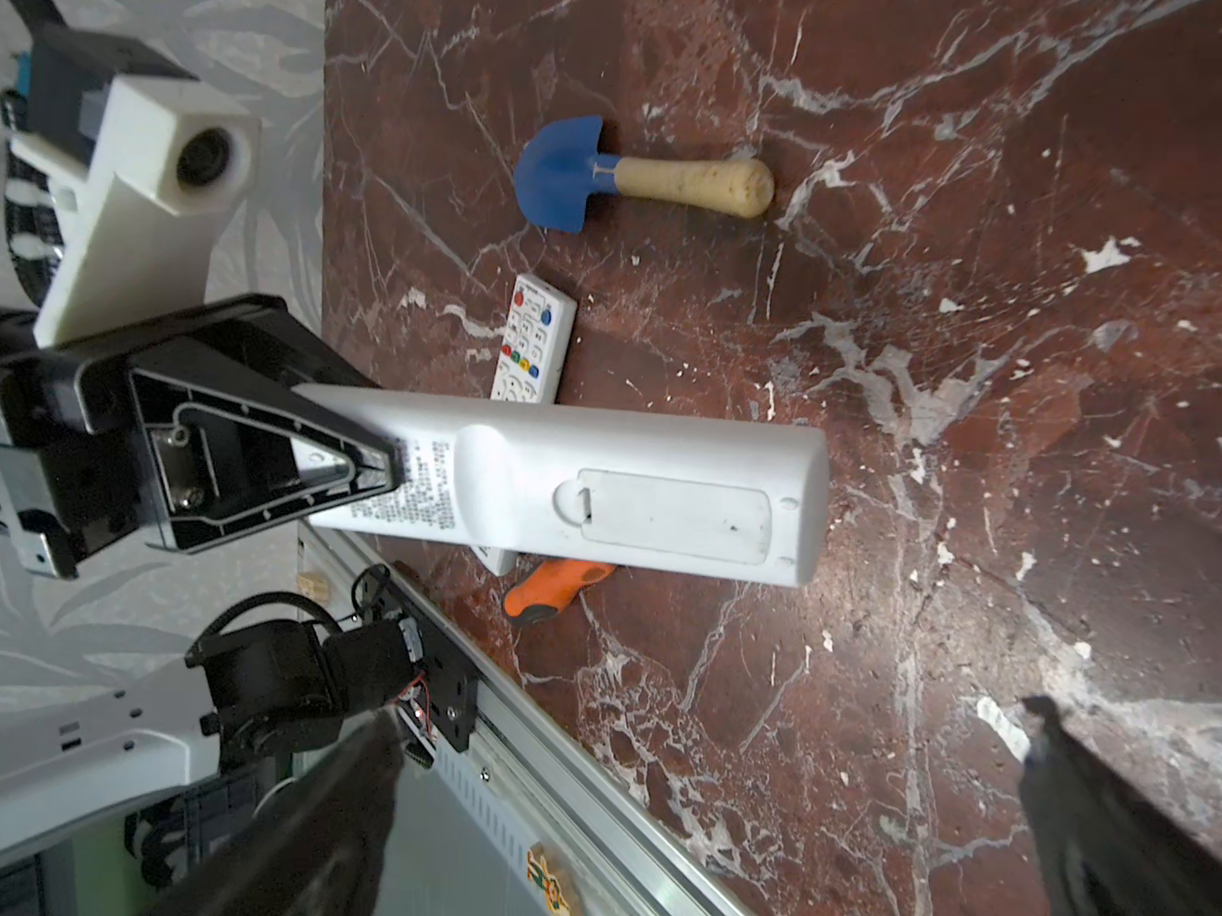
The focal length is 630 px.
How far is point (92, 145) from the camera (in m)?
0.176
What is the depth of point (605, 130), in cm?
35.2
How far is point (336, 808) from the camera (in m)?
0.078
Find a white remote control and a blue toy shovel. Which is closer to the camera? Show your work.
White remote control: pixel (604, 489), depth ≈ 19.4 cm
Blue toy shovel: pixel (653, 177), depth ≈ 30.1 cm
Depths: 19.4 < 30.1
Answer: white remote control
